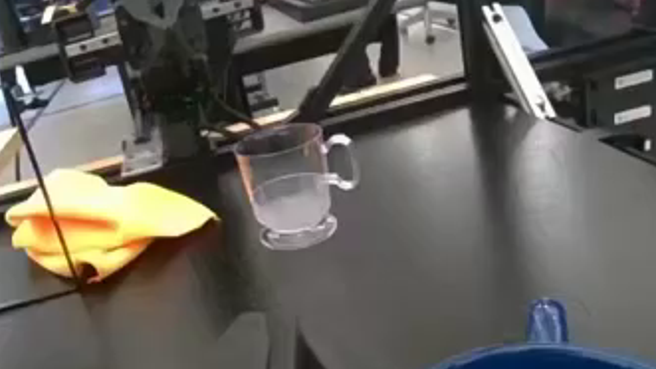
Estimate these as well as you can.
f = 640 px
Query: What's the distance from my viewpoint to point x=224, y=310? No need to be exact. Don't use digits.
Result: four hundred fifty-six millimetres
Query: Find the distance between point x=191, y=177 and point x=619, y=16. No need to be exact. Don't use digits.
Result: six hundred thirty-seven millimetres
Query: From this vantage point, how far off is point x=260, y=199? No need to be exact. Don't use digits.
Result: five hundred twenty-eight millimetres
Query: How far away from the viewer does point x=191, y=177 sit? No need to be exact. Don't use digits.
Result: seven hundred thirty-one millimetres
